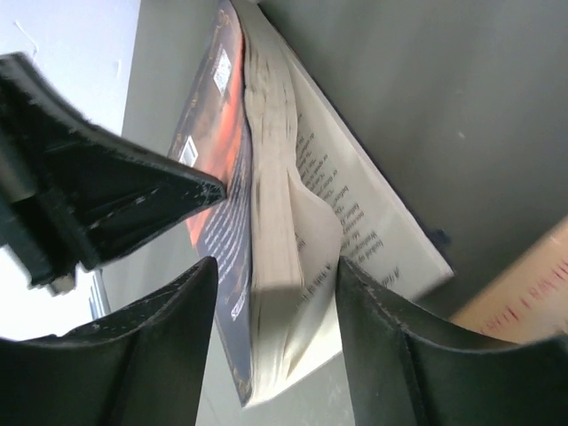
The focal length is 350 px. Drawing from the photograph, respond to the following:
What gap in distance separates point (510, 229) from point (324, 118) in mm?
91

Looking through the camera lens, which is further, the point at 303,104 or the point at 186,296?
the point at 303,104

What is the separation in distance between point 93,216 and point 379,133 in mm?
141

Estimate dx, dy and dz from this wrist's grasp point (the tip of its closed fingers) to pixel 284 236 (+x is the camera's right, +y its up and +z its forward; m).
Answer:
(0.004, 0.011, 0.002)

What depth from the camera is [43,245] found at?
154mm

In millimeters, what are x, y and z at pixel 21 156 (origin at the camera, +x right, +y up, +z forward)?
(-106, 24, 139)

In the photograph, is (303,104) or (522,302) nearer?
(522,302)

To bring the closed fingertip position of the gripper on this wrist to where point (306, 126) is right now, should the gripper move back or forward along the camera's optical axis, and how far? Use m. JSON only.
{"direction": "forward", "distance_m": 0.022}

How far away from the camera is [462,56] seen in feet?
0.386

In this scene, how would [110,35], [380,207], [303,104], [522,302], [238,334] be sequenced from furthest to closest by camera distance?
[110,35] → [238,334] → [303,104] → [380,207] → [522,302]

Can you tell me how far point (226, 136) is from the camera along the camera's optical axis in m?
0.207

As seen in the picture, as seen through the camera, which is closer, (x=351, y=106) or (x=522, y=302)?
(x=522, y=302)

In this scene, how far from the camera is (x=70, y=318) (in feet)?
2.358

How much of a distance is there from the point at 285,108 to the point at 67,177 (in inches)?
4.20

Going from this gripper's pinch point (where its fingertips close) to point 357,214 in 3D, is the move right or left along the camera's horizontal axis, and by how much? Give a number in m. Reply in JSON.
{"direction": "right", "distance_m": 0.035}

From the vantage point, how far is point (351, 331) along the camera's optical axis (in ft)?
0.375

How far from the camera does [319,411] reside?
17.3cm

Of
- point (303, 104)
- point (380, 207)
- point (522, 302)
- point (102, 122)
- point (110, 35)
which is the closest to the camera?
point (522, 302)

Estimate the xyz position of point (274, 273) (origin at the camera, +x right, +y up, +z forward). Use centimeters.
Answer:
(-0.4, -2.4, 14.4)

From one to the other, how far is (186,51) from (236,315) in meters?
0.250

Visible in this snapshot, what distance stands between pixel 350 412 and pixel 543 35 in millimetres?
159

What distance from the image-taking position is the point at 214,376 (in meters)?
0.267

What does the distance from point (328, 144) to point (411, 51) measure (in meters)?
0.050

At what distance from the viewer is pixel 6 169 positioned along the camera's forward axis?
13.3 cm

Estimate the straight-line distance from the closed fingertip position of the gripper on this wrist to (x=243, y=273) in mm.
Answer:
45

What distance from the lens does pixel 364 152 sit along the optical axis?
5.83 inches

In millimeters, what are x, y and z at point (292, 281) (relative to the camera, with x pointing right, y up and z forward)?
(3, -27, 143)
